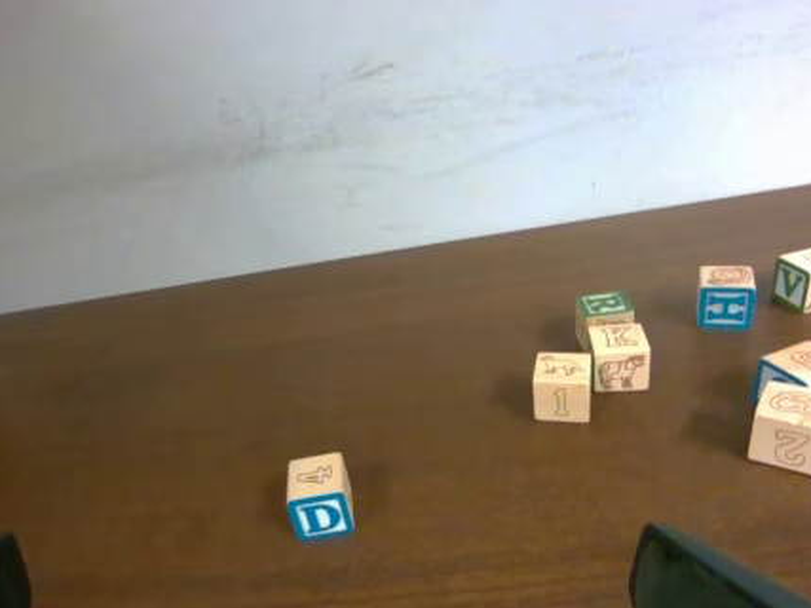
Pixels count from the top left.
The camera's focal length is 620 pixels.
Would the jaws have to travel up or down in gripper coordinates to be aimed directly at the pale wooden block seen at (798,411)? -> Down
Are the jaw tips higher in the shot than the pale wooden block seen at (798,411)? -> No
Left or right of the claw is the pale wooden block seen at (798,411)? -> Right
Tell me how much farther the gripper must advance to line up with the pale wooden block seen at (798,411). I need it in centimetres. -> ~17.0 centimetres
